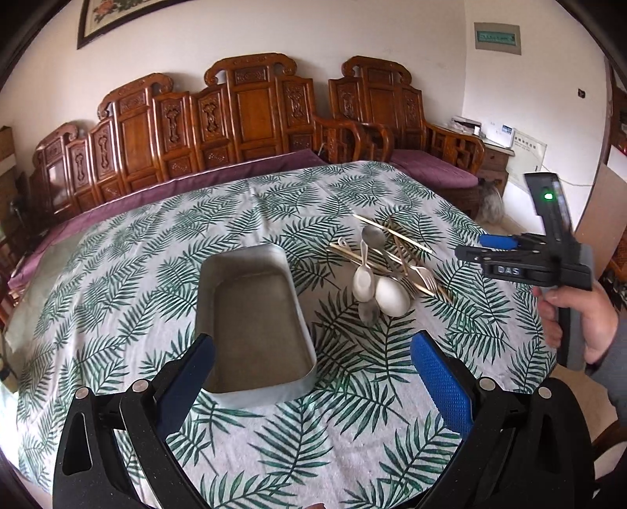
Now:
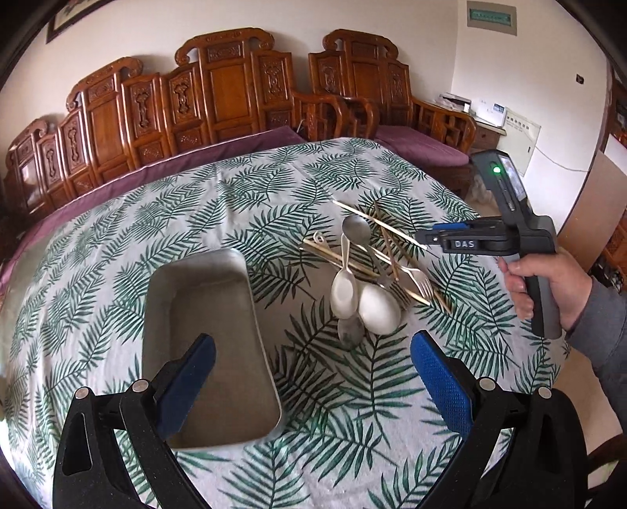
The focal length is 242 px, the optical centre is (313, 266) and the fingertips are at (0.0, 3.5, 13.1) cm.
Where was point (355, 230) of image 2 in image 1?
[373, 237]
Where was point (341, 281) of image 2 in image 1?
[361, 273]
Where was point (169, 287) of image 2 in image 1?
[215, 275]
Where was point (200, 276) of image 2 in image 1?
[244, 267]
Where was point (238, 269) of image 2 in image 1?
[278, 263]
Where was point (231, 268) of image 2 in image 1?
[272, 262]
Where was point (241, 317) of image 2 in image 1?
[279, 300]
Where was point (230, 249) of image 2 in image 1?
[272, 246]
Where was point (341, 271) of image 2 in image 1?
[360, 267]
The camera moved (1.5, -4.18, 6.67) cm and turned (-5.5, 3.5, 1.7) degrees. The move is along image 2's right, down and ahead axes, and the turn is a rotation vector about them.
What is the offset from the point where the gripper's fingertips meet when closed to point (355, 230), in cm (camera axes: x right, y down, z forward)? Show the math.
In image 1: (373, 237)
Lens distortion: small
Corrected for the turn = (373, 237) rotated by (5.5, -3.5, -1.7) degrees = (357, 212)
Parallax in y = 212 - 230 = -18 px
Pixels from centre = 212 - 266 = -54 px
Depth = (focal length * move down - pixels from centre * move ahead) / parallax = (242 * (-4.18) - (-54) * 6.67) / (-18) = (-1011.56 - (-360.18)) / (-18) = -651.38 / (-18) = 36.2 cm
Right of the camera ~ 6.4 cm
Down from the camera ~ -5.6 cm
From the fingertips = (right, down, depth) - fingertips = (6.4, -5.6, 36.2) - (0.0, 3.5, 13.1) = (6.4, -9.1, 23.1) cm
Between the fingers? no
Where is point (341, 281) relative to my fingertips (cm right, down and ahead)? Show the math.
In image 1: (361, 273)
Lens distortion: small
Corrected for the turn = (361, 273) rotated by (5.5, -3.5, -1.7) degrees = (346, 249)
Parallax in y = 249 - 281 = -32 px
Pixels from centre = 249 - 266 = -17 px
Depth = (focal length * move down - pixels from centre * move ahead) / parallax = (242 * (-4.18) - (-17) * 6.67) / (-32) = (-1011.56 - (-113.39)) / (-32) = -898.17 / (-32) = 28.1 cm
Right of the camera = (x - centre x) * depth / focal length = (341 - 313) * 28.1 / 242 = 3.3 cm
Down from the camera = (y - centre y) * depth / focal length = (281 - 266) * 28.1 / 242 = 1.7 cm
From the fingertips = (right, down, depth) - fingertips = (3.3, 1.7, 28.1) - (0.0, 3.5, 13.1) = (3.3, -1.8, 15.0) cm
Between the fingers? no
